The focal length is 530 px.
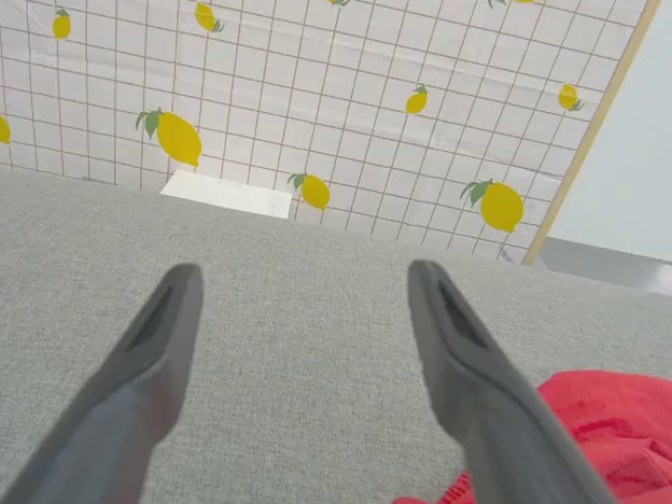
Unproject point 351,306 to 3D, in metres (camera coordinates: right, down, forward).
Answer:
(0.010, 0.035, 0.346)

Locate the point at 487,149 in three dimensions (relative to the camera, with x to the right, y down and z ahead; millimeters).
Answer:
(250, -173, 902)

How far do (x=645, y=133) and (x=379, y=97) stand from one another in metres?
0.56

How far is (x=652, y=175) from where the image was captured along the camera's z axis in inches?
43.45

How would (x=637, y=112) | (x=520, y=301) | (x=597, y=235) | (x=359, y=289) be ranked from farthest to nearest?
(x=597, y=235) → (x=637, y=112) → (x=520, y=301) → (x=359, y=289)

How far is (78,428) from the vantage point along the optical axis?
0.07m

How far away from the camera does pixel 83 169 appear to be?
91.7 cm

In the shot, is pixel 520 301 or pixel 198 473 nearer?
pixel 198 473

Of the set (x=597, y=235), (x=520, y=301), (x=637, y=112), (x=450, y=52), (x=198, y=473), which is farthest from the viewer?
(x=597, y=235)

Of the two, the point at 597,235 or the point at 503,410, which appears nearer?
the point at 503,410

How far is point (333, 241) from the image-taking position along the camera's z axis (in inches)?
16.65

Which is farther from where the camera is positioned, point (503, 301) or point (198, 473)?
point (503, 301)

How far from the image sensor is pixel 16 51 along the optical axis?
2.652 feet

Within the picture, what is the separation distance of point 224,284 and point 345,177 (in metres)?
0.62

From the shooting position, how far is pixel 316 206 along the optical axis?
37.89 inches

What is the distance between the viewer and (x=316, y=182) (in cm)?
93.7

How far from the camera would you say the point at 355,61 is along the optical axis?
82.7 cm

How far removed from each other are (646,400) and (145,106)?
2.692ft

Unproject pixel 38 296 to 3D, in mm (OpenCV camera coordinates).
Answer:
(-172, 26, 290)

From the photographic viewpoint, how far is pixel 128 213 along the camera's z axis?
39.0 centimetres

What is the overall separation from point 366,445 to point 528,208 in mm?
791

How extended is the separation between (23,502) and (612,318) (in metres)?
0.43

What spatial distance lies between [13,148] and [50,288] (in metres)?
0.76
